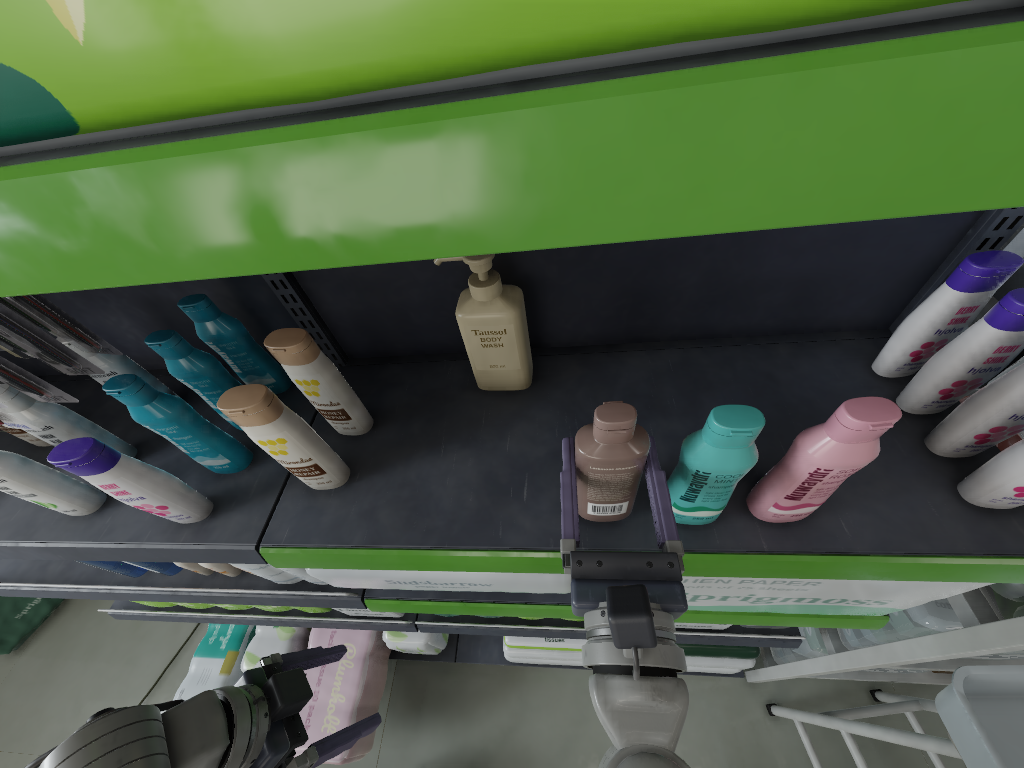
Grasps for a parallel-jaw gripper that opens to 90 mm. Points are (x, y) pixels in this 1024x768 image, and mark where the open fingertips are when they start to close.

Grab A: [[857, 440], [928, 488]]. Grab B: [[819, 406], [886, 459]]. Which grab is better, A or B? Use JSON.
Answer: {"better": "B", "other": "finger_hits_object"}

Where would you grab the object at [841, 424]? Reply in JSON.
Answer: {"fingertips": [[818, 412], [880, 454]]}

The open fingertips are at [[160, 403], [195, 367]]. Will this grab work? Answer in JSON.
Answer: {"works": false, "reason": "slips"}

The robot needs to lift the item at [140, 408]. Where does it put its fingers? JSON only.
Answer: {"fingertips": [[121, 421], [167, 380]]}

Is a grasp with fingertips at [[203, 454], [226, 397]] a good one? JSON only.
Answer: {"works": false, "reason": "misses"}

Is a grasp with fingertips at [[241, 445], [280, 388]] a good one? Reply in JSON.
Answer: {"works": true}

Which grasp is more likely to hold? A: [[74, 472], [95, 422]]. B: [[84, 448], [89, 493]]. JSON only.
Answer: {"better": "B", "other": "finger_hits_object"}

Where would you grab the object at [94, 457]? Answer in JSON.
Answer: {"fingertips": [[84, 487], [115, 444]]}

